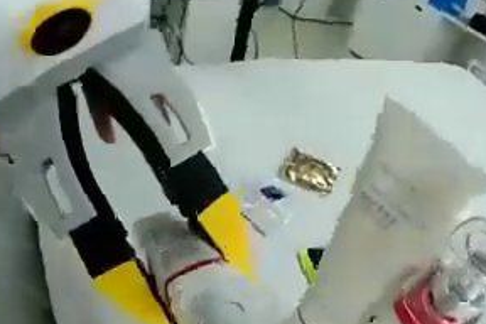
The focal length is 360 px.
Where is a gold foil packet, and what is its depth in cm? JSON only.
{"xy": [309, 172], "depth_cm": 40.0}
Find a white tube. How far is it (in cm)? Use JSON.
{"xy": [414, 189], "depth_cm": 14.0}
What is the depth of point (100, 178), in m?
0.34
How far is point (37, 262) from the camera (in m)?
0.27
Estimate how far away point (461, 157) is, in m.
0.12
